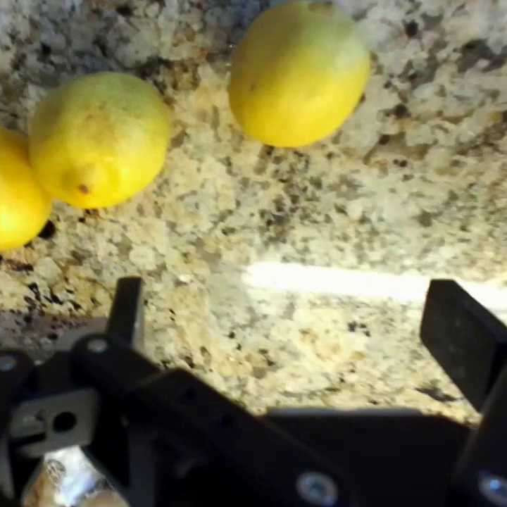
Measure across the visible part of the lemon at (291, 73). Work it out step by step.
Real span: about 5.5 cm
Opposite edges: (232, 70), (367, 77)
Span in pixels = sqrt((367 - 232)^2 + (77 - 70)^2) = 135 px
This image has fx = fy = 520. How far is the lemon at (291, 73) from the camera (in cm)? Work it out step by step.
Depth = focal length * real span / span in pixels = 520 * 5.5 / 135 = 21.2 cm
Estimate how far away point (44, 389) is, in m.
0.110
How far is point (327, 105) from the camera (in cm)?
20.8
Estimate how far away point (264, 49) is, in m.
0.204
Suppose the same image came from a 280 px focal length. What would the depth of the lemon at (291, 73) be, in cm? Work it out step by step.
Depth = focal length * real span / span in pixels = 280 * 5.5 / 135 = 11.4 cm
